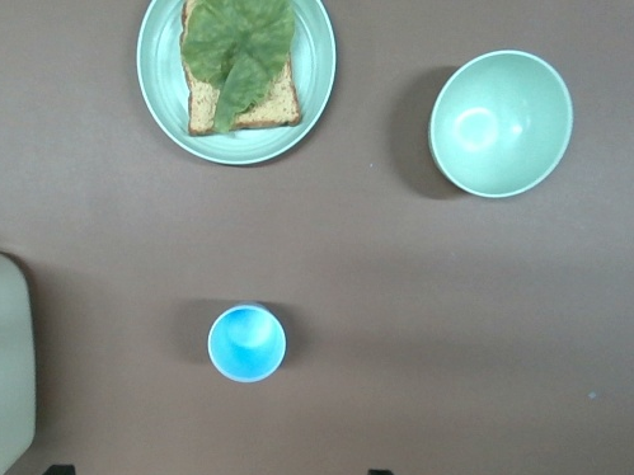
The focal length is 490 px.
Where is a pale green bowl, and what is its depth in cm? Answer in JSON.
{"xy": [501, 121], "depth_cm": 50.8}
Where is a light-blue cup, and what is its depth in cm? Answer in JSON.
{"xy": [247, 337], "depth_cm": 57.0}
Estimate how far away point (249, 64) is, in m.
0.476
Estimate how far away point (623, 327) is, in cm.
56.3
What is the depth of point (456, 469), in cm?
60.2
